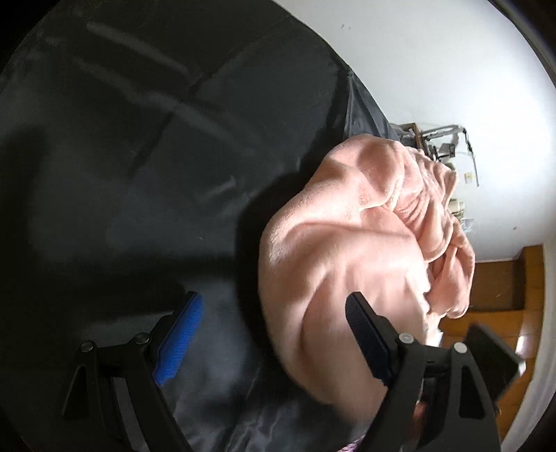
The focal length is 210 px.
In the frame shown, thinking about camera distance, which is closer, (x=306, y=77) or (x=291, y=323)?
(x=291, y=323)

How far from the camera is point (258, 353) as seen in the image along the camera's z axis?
0.143 metres

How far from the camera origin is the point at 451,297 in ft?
1.102

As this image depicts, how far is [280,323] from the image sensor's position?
0.126 meters

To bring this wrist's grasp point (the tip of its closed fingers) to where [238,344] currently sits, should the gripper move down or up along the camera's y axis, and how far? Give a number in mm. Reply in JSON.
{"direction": "down", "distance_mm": 40}

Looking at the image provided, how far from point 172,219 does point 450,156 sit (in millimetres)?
1883

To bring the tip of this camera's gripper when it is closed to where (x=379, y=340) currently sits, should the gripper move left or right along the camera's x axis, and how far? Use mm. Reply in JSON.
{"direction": "right", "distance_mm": 41}

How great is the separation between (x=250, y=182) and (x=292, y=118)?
0.087m

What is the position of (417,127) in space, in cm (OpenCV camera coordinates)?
(103.4, -80.2, 116.3)

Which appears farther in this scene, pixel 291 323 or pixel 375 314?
pixel 291 323

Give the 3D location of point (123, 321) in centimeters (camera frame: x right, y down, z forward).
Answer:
(-8.5, 4.7, 9.1)

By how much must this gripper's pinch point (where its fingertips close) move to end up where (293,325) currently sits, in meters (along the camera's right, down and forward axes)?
(0.011, 0.020, -0.005)

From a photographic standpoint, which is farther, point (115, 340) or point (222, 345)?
point (222, 345)

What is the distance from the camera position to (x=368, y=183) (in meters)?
0.186

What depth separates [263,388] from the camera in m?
0.143

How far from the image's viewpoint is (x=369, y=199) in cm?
18.3

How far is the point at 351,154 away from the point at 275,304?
154 millimetres

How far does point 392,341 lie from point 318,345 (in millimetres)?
69

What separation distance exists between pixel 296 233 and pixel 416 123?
1.675m

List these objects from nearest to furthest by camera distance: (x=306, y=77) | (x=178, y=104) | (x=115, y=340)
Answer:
(x=115, y=340), (x=178, y=104), (x=306, y=77)

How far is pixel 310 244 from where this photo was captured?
14.1 centimetres

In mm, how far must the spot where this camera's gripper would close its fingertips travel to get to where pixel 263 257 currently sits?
23

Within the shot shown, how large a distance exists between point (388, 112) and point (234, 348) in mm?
1671

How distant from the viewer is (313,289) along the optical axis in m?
0.130

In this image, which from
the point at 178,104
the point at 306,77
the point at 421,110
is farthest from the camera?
the point at 421,110

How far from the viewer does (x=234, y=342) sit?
0.133 metres

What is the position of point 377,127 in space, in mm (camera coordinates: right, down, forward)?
(184, -197, 319)
